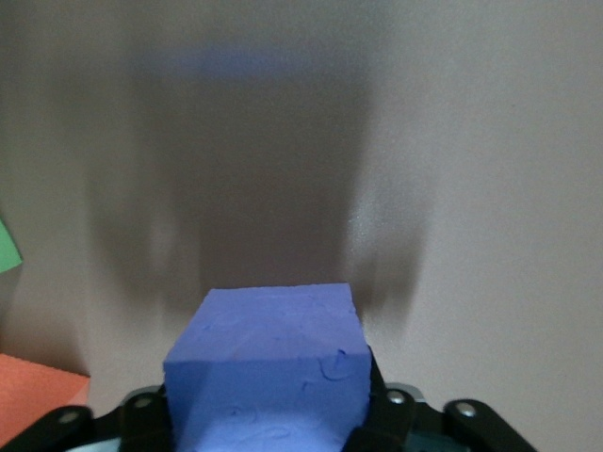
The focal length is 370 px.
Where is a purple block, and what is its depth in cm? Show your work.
Pixel: (267, 367)
Edges: (165, 375), (369, 366)
Span in pixels = √((369 − 165)² + (375 − 366)²) = 204 px
Physical span ≈ 5.9 cm
Distance = focal length × physical span ÷ span in pixels = 370 × 5.9 ÷ 204 = 10.7 cm
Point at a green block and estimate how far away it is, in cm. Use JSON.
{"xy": [11, 259], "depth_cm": 15.4}
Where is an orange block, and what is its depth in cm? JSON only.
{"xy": [34, 390], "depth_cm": 16.1}
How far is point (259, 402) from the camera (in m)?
0.105
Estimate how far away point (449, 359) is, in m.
0.169
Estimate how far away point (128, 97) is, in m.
0.144
